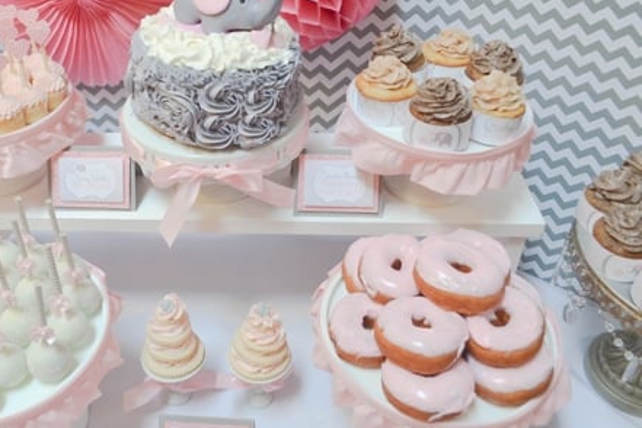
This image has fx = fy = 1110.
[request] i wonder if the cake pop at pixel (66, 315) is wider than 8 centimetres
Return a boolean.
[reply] False
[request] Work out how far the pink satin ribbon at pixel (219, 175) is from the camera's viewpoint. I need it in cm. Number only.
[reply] 118.0
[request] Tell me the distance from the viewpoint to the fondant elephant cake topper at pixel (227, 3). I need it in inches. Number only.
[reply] 45.2
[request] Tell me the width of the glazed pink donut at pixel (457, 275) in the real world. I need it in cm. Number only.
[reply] 9.2
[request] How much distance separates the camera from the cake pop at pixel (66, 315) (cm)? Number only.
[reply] 112.3
